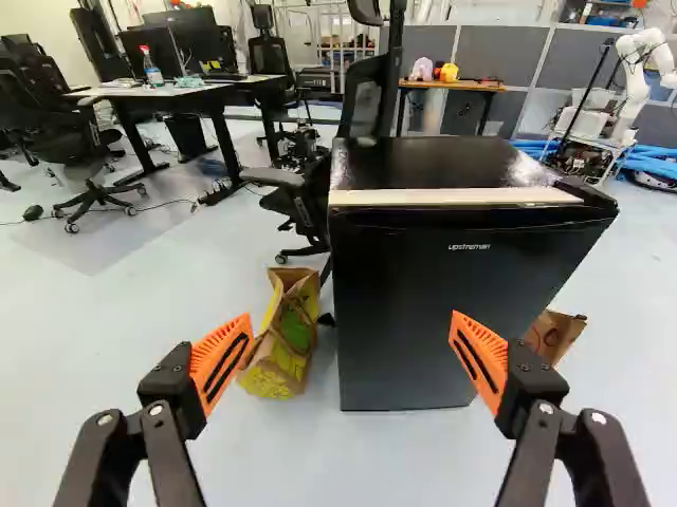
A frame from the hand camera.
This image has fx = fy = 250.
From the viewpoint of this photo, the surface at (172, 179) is 100.1 in away.
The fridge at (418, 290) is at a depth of 19.1 in.
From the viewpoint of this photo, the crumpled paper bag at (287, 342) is 35.7 in away.
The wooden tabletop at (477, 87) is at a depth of 88.2 in.
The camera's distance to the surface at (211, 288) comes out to 53.5 in.
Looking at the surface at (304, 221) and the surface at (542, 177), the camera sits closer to the surface at (542, 177).
